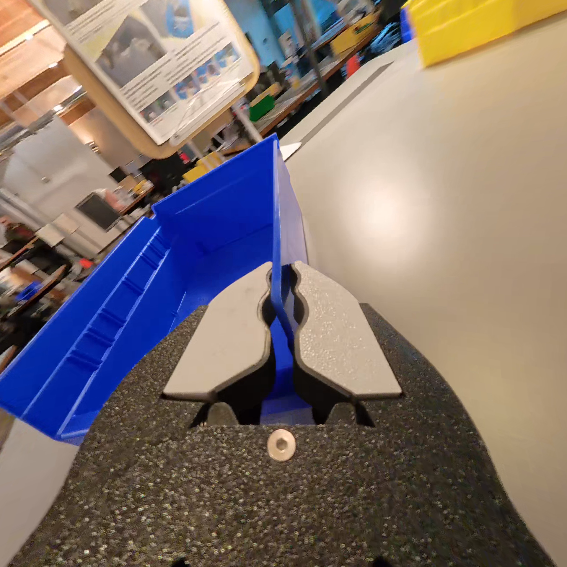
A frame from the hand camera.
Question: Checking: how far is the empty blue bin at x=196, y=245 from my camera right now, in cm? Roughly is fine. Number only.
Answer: 38

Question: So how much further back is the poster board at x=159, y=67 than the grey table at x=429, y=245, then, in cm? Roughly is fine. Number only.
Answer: 29

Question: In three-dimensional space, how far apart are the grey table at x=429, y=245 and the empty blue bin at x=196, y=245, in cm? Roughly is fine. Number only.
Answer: 32

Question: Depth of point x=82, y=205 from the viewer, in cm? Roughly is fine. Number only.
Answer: 226

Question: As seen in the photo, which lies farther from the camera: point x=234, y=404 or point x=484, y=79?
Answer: point x=484, y=79

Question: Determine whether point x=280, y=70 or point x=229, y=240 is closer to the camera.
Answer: point x=229, y=240

